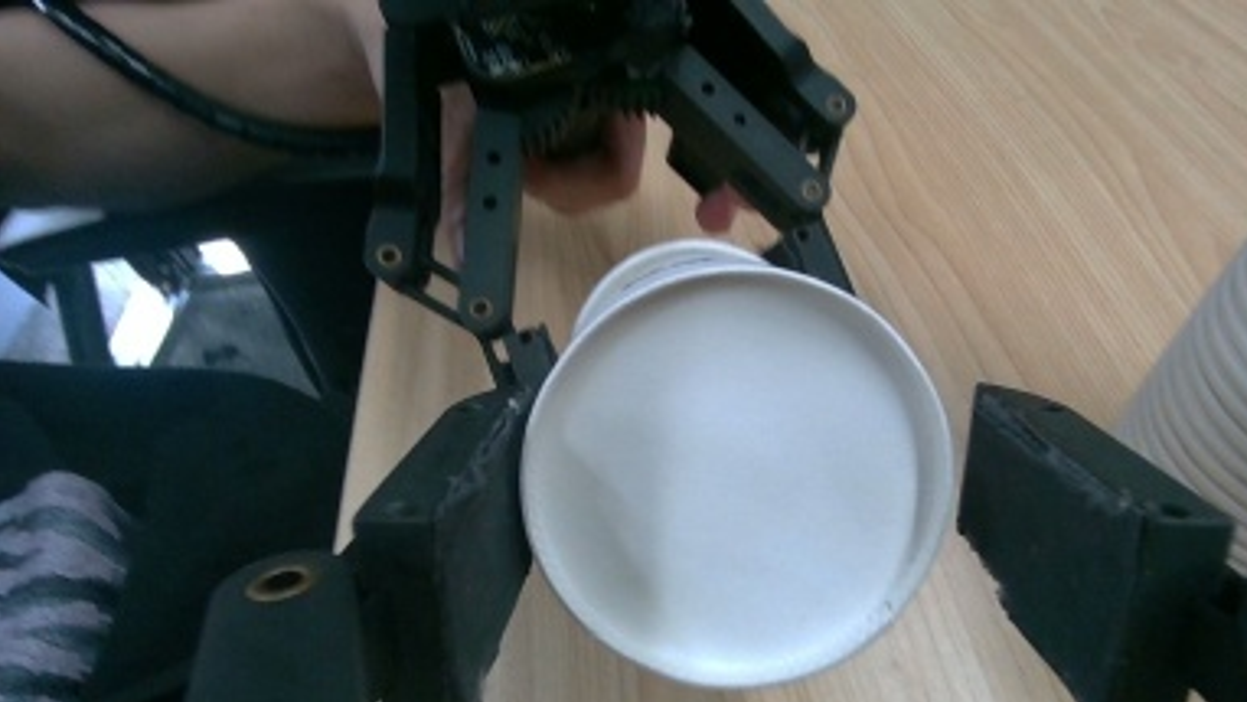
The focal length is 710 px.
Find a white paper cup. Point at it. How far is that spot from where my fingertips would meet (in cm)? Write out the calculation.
Where the fingertips would meet: at (743, 432), depth ≈ 11.2 cm
White paper cup: at (739, 458), depth ≈ 8.7 cm
Forward = object depth - fingertip depth = 8.7 - 11.2 = -2.5 cm
Right of the fingertips ≈ -0.2 cm
Down from the fingertips ≈ 0.2 cm
Straight-line distance = √(forward² + right² + down²) = √((-2.5)² + (-0.2)² + 0.2²) = 2.5 cm
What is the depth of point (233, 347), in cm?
120.2
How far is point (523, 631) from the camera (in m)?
0.20
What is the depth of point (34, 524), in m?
0.25
